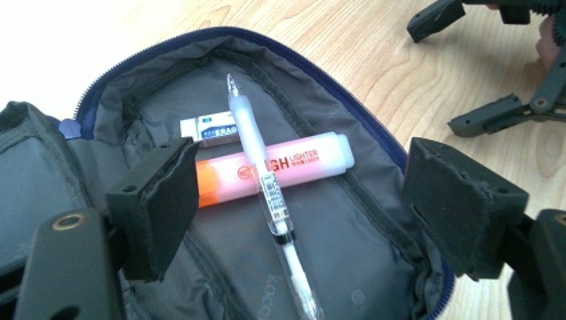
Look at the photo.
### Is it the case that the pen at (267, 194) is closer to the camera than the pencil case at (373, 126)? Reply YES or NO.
YES

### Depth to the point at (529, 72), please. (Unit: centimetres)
24.2 centimetres

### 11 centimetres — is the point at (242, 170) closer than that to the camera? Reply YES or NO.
NO

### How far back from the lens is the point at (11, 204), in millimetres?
140 millimetres

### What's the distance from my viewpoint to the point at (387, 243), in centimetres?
16.2 centimetres

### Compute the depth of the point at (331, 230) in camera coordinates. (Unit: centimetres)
16.7 centimetres

